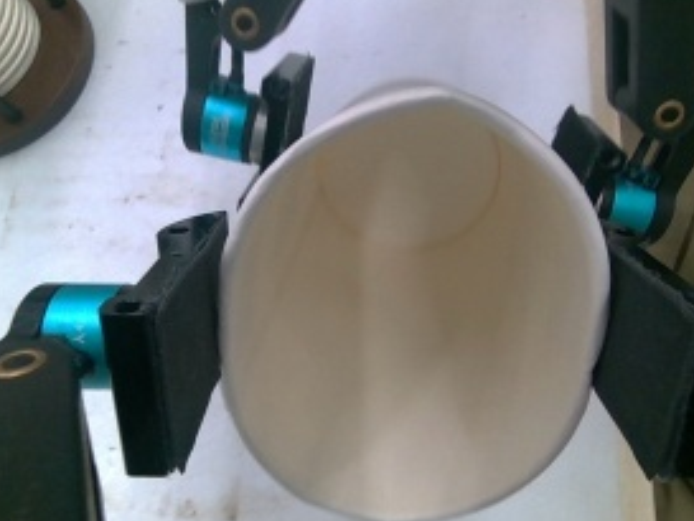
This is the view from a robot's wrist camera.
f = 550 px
Would the white paper cup seen at [415, 260] go between two walls 0.13 meters apart?
a) Yes
b) No
a)
